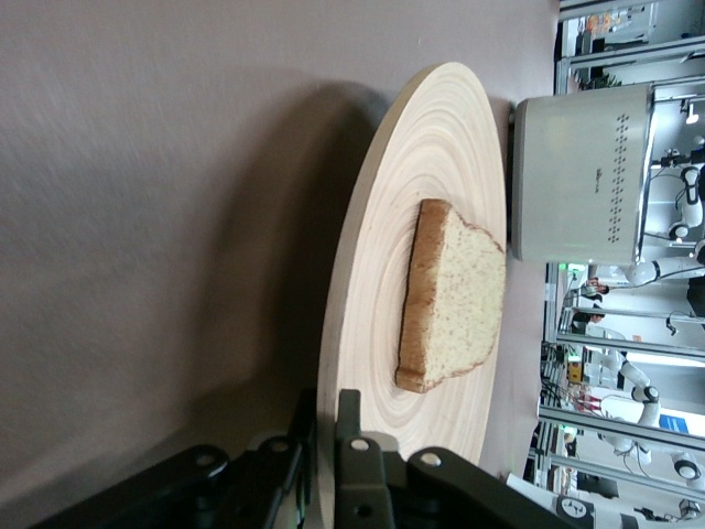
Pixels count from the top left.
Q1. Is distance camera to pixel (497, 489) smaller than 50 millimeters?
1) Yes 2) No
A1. 2

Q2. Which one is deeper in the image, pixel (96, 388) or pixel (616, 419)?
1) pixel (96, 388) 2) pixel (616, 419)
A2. 2

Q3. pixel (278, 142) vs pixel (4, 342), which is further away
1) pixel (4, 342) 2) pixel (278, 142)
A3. 2

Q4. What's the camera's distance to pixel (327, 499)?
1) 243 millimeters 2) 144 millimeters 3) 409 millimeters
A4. 2

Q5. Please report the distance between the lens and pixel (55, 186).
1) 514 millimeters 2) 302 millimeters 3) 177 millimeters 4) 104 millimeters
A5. 4

